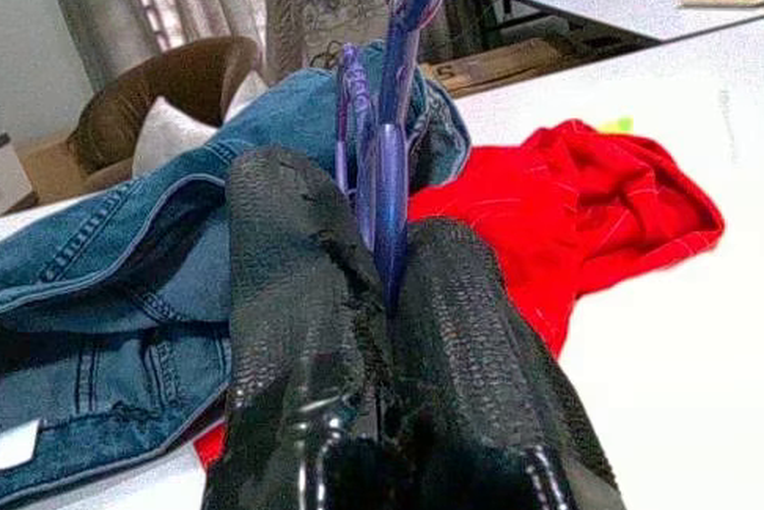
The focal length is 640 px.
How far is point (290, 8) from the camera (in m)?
1.37
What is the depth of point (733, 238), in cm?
26.1
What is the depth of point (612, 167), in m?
0.28
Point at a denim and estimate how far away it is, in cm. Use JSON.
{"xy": [85, 326], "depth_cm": 33.0}
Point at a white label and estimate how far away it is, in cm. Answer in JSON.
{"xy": [11, 449], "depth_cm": 31.8}
